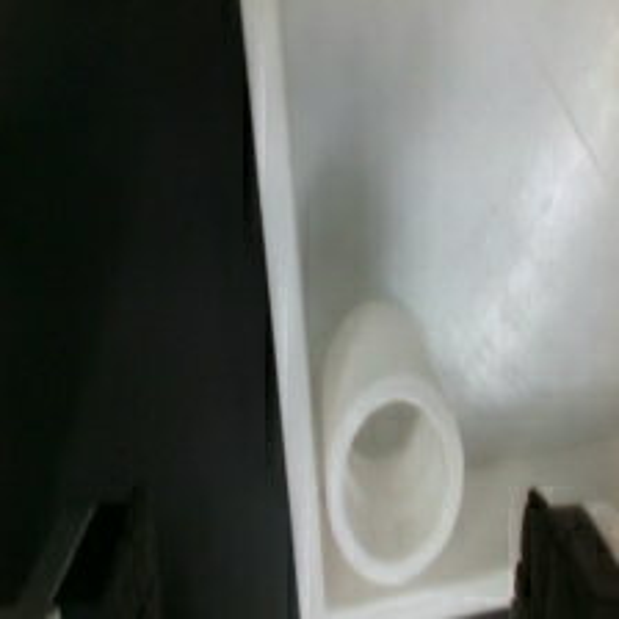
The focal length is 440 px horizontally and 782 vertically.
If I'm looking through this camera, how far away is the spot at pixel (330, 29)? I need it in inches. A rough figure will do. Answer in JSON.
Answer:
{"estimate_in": 5}
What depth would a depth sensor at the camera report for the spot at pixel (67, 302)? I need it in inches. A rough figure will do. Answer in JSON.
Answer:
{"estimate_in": 5}
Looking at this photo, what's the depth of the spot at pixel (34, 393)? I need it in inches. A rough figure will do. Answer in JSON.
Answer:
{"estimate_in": 5}
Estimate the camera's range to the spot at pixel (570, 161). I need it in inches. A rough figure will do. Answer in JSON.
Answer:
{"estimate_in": 5}
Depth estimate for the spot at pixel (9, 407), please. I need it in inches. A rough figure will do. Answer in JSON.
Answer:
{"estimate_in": 5}
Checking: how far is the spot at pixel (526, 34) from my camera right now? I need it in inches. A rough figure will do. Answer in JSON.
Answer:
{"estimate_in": 5}
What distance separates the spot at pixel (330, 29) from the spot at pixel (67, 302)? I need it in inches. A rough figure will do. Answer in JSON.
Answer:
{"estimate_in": 4}
